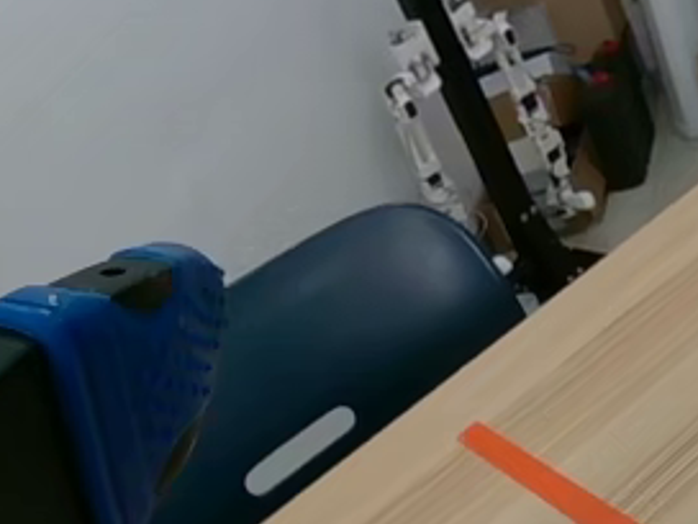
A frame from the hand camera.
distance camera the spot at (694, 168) 92.4in
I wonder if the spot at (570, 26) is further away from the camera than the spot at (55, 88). Yes
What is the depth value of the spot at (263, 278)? 34.1in
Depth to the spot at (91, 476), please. 4.2in
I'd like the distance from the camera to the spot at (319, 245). 34.2in
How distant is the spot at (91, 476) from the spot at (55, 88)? 53.4in
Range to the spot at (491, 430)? 25.7in
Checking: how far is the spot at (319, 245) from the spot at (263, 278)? 2.2in
